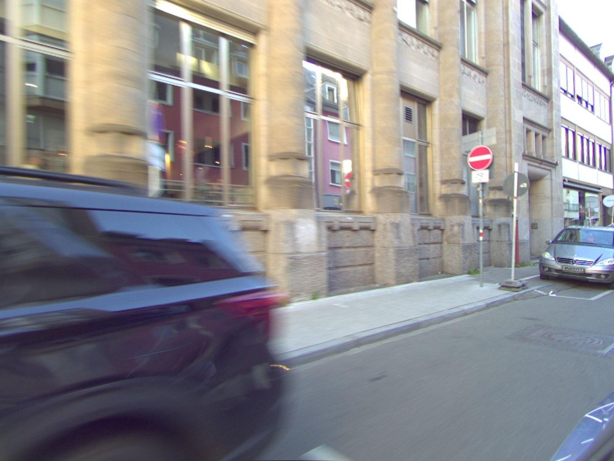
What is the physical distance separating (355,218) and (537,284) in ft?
16.9

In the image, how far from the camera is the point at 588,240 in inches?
430

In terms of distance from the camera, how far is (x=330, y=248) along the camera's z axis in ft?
29.0

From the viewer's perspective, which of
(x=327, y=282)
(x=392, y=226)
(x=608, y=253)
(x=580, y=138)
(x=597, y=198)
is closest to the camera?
(x=327, y=282)

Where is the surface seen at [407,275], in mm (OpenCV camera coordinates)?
(2554, 1096, 9793)

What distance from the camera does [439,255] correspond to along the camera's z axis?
1192 centimetres

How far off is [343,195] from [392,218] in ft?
4.45

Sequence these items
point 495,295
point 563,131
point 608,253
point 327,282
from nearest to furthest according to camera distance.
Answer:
point 327,282
point 495,295
point 608,253
point 563,131

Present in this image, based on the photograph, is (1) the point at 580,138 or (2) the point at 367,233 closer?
(2) the point at 367,233

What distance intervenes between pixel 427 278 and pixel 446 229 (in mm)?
2363

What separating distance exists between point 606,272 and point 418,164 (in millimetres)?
5502

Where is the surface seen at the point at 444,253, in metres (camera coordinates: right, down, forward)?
(4.27, 0.69, 12.05)

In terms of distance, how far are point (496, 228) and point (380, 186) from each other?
6782 millimetres

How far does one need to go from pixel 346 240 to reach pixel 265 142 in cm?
301

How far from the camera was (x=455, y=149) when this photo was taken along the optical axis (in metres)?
12.2

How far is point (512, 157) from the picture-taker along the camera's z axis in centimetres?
1451

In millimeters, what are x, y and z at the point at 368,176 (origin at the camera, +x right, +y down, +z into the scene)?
(1625, -1360, 10071)

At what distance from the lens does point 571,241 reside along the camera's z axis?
11092mm

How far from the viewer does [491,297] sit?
836cm

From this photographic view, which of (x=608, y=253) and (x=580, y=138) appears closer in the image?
(x=608, y=253)

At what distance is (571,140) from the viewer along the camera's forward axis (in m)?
20.5

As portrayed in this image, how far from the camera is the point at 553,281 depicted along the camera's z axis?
10667 millimetres

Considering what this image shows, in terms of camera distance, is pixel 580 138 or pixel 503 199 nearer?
pixel 503 199
